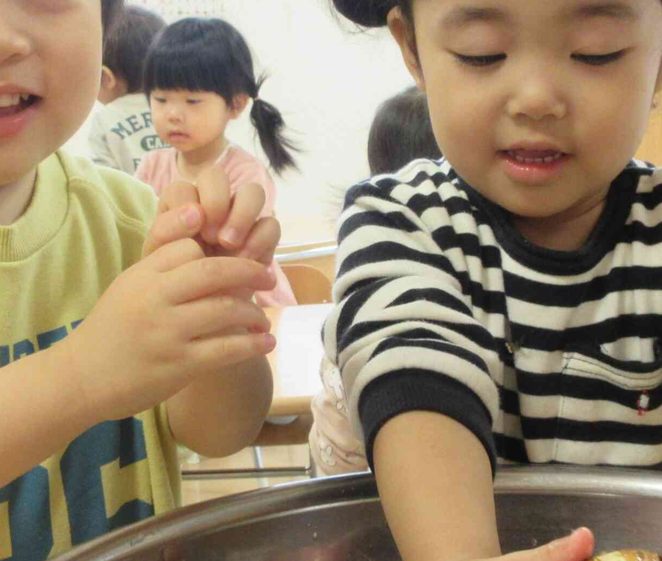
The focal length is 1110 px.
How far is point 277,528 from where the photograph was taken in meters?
0.52

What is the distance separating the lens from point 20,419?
49 centimetres

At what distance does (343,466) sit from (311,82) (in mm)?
3273

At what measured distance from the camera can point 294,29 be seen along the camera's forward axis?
404cm

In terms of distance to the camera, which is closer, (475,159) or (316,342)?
(475,159)

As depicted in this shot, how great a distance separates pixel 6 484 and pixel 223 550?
0.12 m

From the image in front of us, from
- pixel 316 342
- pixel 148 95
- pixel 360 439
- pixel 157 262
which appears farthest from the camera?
pixel 148 95

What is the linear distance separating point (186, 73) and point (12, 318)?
1.39 m

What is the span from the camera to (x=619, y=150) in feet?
1.97

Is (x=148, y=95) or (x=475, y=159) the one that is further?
(x=148, y=95)

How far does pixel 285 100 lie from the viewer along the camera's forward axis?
4086 millimetres

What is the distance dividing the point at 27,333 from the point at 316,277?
3.73ft

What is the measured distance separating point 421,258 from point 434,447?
0.16 meters

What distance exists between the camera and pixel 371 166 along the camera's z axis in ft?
5.15

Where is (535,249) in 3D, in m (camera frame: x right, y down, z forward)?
(0.12, -0.02, 0.66)

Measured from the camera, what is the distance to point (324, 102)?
4.11 metres

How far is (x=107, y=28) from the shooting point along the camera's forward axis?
668 mm

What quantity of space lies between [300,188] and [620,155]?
11.9 ft

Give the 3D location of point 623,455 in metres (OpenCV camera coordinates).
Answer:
(0.17, 0.10, 0.64)

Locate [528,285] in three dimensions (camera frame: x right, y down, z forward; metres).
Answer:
(0.12, 0.00, 0.65)

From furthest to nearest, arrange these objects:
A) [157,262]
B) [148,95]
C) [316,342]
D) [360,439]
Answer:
1. [148,95]
2. [316,342]
3. [360,439]
4. [157,262]

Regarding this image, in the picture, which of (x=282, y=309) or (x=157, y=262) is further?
(x=282, y=309)

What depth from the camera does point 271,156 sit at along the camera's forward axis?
2485mm
